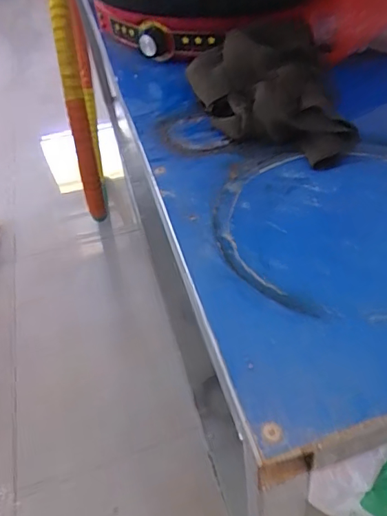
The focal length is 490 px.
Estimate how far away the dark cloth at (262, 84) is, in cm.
46.8
